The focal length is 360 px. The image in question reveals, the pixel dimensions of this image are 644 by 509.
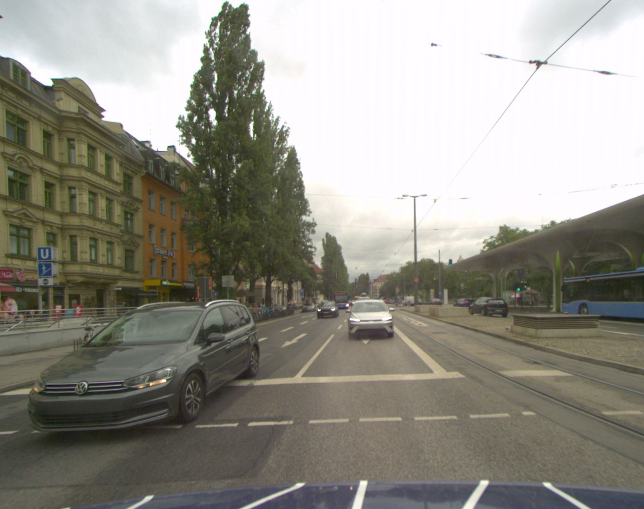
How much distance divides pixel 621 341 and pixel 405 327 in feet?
34.4

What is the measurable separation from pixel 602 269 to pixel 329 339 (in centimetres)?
8310

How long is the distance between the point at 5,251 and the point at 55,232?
3759 mm

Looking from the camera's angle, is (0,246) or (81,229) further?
(81,229)

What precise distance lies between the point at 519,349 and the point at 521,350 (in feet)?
0.84

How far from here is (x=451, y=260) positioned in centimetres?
4285

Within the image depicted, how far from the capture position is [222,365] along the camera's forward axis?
5.85 m

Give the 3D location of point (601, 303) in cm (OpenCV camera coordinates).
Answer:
(1725, 293, 1982)

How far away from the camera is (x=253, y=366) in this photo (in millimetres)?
7536

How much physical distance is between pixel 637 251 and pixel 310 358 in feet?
99.5

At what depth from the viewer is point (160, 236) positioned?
3882 cm

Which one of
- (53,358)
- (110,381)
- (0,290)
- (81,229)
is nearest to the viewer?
(110,381)

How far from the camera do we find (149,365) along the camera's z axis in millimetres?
4669

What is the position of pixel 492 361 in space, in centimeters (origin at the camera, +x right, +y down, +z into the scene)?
(438, 272, 838)

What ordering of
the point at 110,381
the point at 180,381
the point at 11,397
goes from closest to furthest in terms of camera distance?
the point at 110,381 → the point at 180,381 → the point at 11,397

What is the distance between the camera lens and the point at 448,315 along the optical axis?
76.6 feet

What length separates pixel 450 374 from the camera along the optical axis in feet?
23.5

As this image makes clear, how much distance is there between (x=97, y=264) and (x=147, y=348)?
25.6 metres

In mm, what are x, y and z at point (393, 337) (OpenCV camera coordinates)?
(3118, 3539, 14601)

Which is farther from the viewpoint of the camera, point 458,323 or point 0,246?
point 0,246

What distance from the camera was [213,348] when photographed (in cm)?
555

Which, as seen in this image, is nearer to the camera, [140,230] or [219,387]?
[219,387]

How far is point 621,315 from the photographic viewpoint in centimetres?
1807
